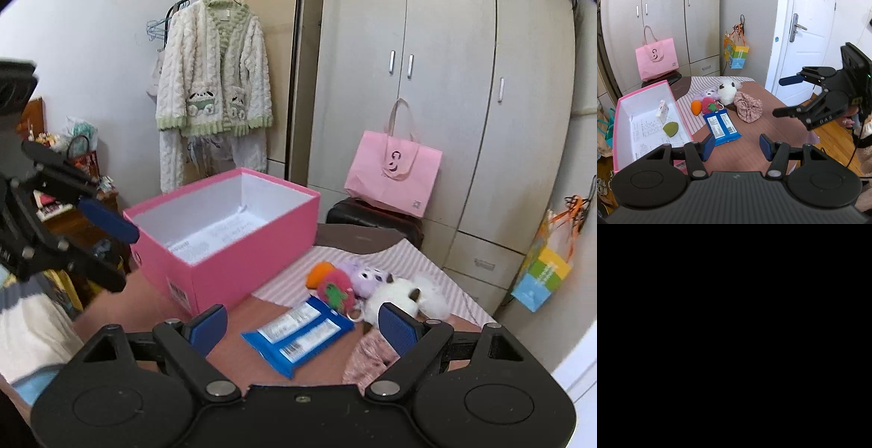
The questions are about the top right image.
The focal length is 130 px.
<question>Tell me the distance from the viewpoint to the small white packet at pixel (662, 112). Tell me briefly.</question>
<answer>Along the camera's viewing axis, the small white packet at pixel (662, 112) is 38.3 cm out.</answer>
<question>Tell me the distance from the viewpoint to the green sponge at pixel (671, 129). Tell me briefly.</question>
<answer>Along the camera's viewing axis, the green sponge at pixel (671, 129) is 35.3 cm out.</answer>
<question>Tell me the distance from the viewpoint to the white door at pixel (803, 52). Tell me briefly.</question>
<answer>Along the camera's viewing axis, the white door at pixel (803, 52) is 91.6 cm out.</answer>
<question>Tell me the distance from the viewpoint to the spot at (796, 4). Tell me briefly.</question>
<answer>Along the camera's viewing axis, the spot at (796, 4) is 58.2 cm out.</answer>
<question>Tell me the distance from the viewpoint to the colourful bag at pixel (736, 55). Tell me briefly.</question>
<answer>Along the camera's viewing axis, the colourful bag at pixel (736, 55) is 88.6 cm out.</answer>
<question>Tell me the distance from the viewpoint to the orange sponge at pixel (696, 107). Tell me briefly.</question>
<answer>Along the camera's viewing axis, the orange sponge at pixel (696, 107) is 42.3 cm out.</answer>
